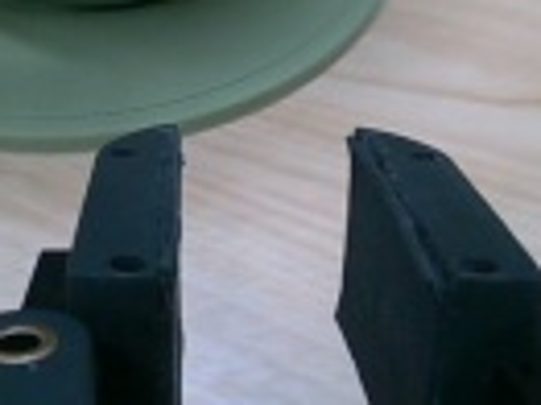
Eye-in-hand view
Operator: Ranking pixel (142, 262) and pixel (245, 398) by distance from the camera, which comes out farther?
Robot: Pixel (245, 398).
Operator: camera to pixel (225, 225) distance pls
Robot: 169 millimeters.
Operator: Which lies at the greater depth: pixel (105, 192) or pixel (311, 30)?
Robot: Pixel (311, 30).
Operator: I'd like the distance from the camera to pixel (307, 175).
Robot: 178 millimeters.
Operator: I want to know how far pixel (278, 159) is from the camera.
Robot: 180 millimeters.
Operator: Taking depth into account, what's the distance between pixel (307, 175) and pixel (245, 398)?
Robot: 50 millimeters.
